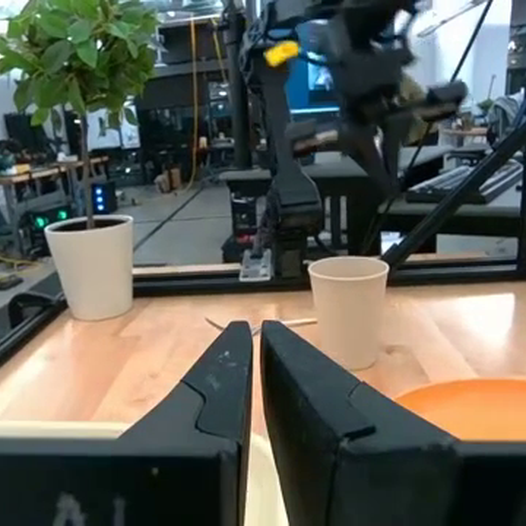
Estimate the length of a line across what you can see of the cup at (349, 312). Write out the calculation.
Real span ≈ 6.9 cm
Edges: (316, 312), (382, 312)
Span in pixels = 382 − 316 = 66 px
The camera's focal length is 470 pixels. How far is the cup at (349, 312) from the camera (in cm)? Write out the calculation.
Depth = focal length × real span ÷ span in pixels = 470 × 6.9 ÷ 66 = 49.1 cm
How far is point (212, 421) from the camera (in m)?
0.06
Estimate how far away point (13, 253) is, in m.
5.03
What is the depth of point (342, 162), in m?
1.26
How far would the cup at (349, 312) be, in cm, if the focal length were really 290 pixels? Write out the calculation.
Depth = focal length × real span ÷ span in pixels = 290 × 6.9 ÷ 66 = 30.3 cm
